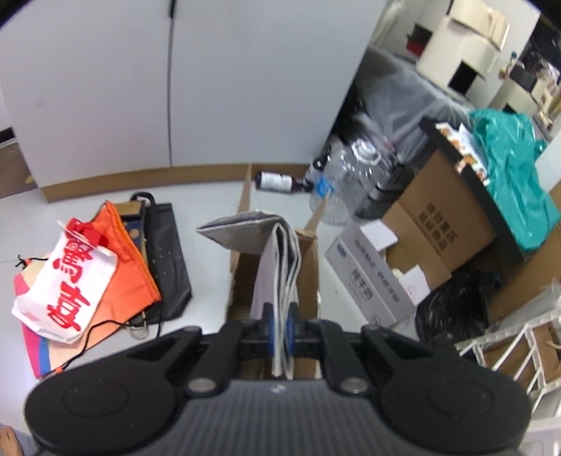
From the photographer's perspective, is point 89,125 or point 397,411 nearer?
point 397,411

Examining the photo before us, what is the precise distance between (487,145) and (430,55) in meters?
0.36

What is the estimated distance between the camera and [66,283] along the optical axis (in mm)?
518

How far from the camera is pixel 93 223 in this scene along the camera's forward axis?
1.857 ft

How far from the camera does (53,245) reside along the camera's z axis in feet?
1.91

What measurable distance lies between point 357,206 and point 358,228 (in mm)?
213

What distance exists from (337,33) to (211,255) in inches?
27.71

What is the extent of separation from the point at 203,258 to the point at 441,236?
635 mm

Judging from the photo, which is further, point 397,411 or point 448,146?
point 448,146

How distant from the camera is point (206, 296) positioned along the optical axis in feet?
2.08

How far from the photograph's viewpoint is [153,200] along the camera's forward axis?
2.289 feet

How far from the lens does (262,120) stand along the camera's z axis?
2.347ft

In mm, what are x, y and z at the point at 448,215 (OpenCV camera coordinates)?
(421, -84, 556)

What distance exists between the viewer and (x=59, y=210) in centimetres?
64.4

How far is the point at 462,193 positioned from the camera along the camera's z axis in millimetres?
502

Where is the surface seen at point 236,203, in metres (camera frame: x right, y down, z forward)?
(-0.135, -0.144, 0.821)

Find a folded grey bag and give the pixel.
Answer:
(276, 253)

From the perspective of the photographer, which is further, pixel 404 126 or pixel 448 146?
pixel 404 126
